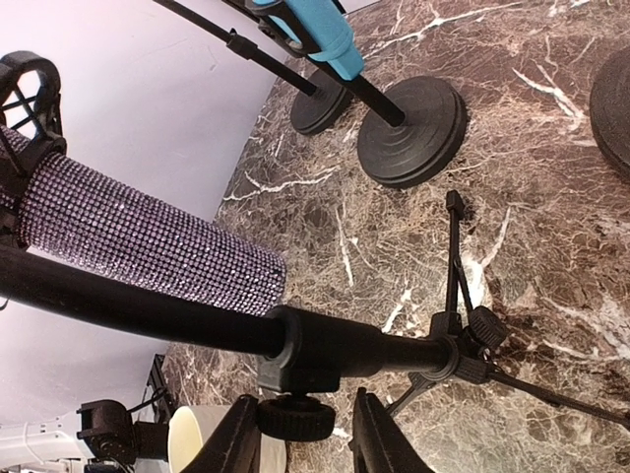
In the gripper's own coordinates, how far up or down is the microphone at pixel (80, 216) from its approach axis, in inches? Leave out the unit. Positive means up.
2.0

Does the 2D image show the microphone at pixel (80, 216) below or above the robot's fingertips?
above

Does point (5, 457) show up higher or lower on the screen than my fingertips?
lower

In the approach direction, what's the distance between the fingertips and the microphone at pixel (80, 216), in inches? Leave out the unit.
1.2

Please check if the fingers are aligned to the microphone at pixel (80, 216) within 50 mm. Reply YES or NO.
NO

